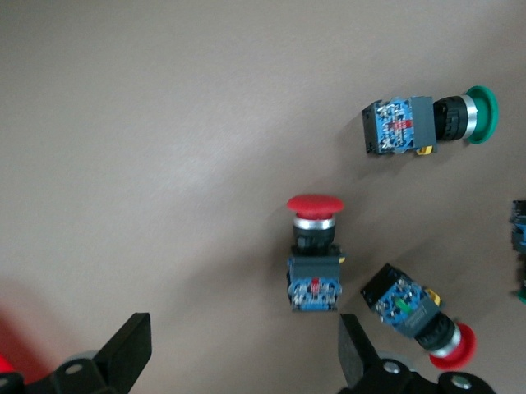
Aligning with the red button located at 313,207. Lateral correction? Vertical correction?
right 1.6 in, up 2.1 in
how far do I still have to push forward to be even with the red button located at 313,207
1.8 in
